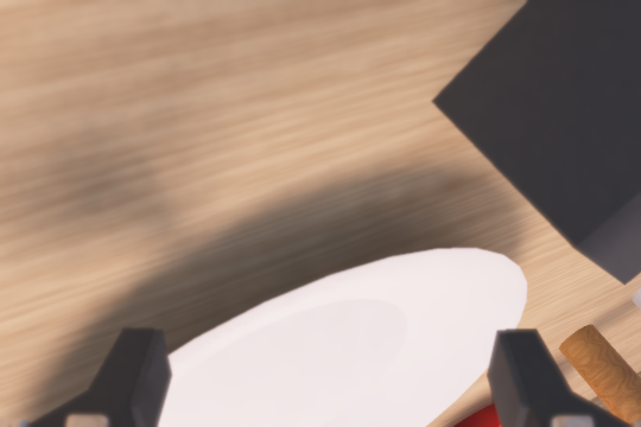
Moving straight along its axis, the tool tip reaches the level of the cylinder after 16.7 centimeters.
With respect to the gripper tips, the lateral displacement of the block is 5.6 centimeters right.
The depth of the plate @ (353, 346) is 22.8 centimeters.
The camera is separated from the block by 12.3 centimeters.
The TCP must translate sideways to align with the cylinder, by 18.6 centimeters right.
